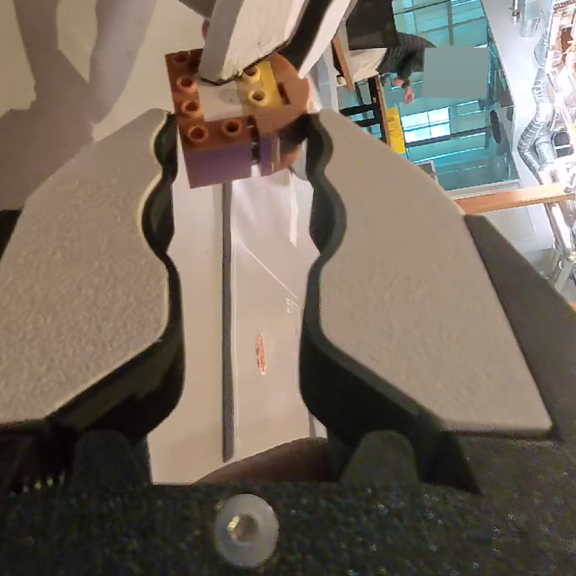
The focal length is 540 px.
In camera coordinates, point column 355, row 426 has a depth of 3.1 inches.
Looking through the camera, point column 406, row 368 is about 2.9 inches away.
The distance from point column 226, row 174 to point column 374, row 178 is 1.7 inches.
Looking through the camera, point column 226, row 174 is about 5.2 inches away.
The difference in camera distance, point column 223, row 275 minus point column 19, row 221, is 6.6 inches.
Point column 374, row 178 sits 4.0 inches from the camera.
The camera is separated from point column 58, row 216 by 3.5 inches.
The real-world distance between point column 355, row 426 and point column 58, row 216 is approximately 2.2 inches.
